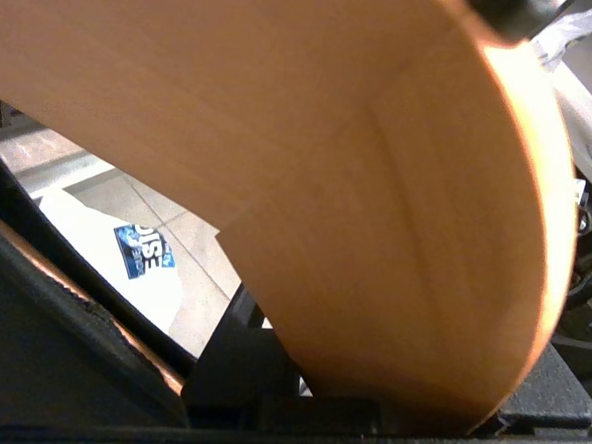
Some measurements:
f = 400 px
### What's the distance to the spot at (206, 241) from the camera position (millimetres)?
about 1547 mm

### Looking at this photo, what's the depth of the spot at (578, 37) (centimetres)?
about 127.7 cm

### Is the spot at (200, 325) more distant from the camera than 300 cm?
no

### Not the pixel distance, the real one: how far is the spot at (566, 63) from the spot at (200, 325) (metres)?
about 1.656 m

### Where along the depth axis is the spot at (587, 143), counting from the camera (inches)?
about 51.1 in

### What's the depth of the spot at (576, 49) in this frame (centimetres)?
about 143.0 cm

